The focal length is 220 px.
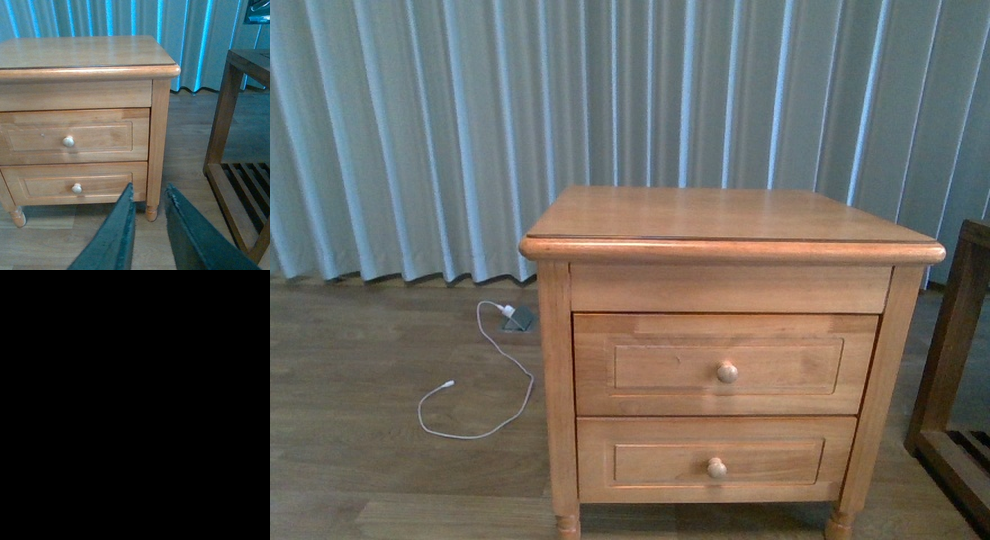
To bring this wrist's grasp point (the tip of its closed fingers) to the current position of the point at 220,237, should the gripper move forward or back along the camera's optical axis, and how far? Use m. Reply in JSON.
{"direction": "back", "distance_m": 0.034}

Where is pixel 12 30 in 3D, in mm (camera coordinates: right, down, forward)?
(-740, -631, 1321)

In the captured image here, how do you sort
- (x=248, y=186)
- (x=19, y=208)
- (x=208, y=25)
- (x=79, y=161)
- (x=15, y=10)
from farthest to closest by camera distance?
(x=208, y=25), (x=15, y=10), (x=248, y=186), (x=19, y=208), (x=79, y=161)

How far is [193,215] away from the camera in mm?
76

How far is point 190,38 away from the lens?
58.68 inches

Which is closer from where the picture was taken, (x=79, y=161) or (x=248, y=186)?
(x=79, y=161)

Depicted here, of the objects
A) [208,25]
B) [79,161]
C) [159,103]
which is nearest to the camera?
[159,103]

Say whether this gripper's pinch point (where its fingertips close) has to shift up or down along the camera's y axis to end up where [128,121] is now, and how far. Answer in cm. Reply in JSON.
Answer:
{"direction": "up", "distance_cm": 5.4}

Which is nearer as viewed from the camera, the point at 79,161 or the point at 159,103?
the point at 159,103

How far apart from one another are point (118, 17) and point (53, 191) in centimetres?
115.7

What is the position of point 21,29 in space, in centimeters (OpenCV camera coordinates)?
(-69.3, -64.2, 133.9)

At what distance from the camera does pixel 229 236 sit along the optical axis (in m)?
0.68

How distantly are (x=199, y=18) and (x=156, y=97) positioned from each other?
120.7 centimetres

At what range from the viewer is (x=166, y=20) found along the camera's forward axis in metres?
1.41

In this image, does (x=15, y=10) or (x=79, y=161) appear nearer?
(x=79, y=161)

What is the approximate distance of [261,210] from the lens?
0.71 m

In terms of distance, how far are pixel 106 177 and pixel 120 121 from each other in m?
0.17

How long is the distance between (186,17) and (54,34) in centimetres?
82.7

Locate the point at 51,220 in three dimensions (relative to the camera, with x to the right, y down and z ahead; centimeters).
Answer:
(-27.0, 27.7, 71.1)

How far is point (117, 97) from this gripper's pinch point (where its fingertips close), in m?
0.38

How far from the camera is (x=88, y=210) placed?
745 millimetres

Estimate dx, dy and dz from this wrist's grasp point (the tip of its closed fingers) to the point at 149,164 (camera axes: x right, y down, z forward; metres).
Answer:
(0.033, 0.050, 0.469)

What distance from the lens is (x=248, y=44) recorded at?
1.53 meters

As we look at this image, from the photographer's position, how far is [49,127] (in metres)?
0.49

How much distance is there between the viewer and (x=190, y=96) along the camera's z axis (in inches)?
64.63

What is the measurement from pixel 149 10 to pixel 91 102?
114.2cm

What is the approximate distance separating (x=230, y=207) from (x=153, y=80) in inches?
19.01
